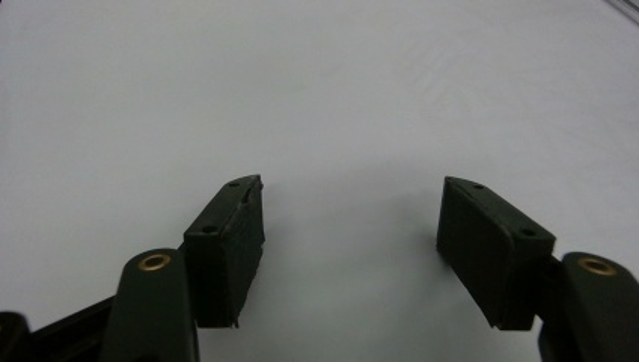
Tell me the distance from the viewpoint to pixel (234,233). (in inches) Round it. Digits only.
3
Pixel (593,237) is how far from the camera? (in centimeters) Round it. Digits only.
11
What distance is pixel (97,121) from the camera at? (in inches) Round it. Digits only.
5
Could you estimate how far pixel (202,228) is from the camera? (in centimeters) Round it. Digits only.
7
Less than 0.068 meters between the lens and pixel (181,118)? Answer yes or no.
No
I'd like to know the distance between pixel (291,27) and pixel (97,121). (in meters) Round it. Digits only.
0.10
